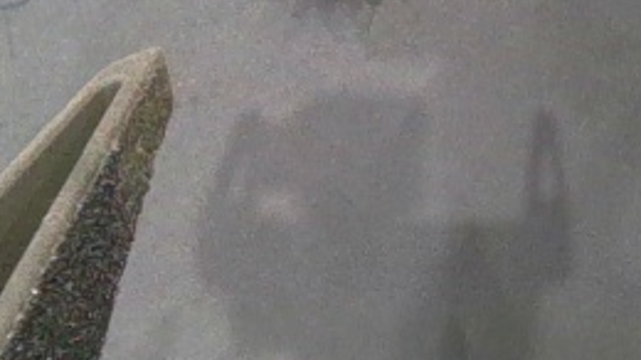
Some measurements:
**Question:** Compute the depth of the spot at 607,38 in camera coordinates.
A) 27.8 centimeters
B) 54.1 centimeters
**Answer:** A) 27.8 centimeters

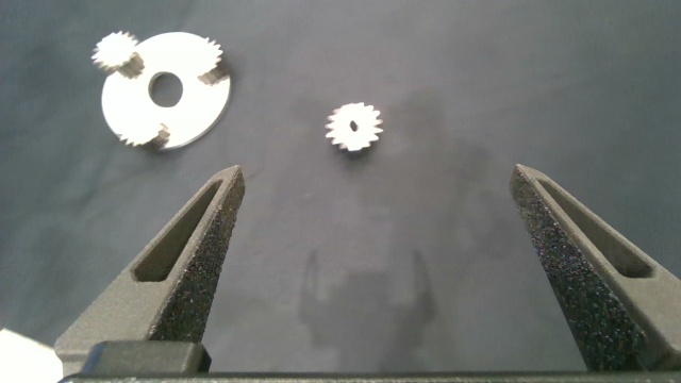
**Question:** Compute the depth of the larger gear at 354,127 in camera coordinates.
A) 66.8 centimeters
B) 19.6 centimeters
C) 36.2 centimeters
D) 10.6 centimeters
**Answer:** C) 36.2 centimeters

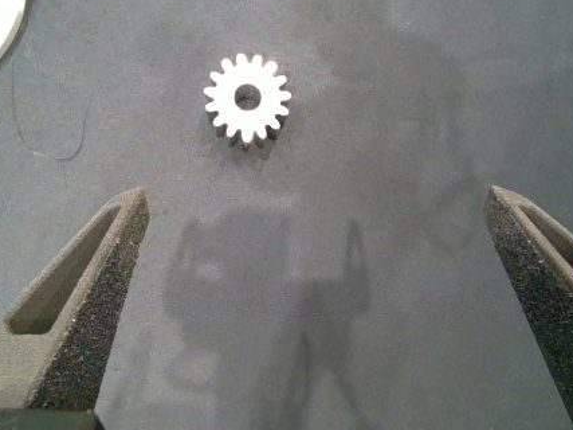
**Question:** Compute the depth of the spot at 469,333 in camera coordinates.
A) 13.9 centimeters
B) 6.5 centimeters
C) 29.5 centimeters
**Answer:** C) 29.5 centimeters

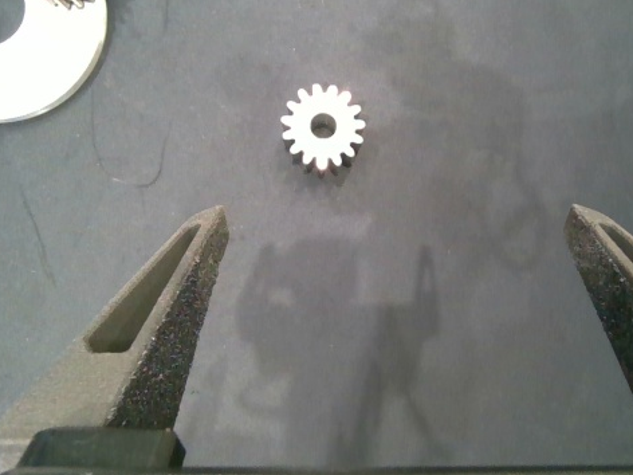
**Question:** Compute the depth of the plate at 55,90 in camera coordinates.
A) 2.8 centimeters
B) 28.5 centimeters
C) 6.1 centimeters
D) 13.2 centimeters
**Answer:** B) 28.5 centimeters

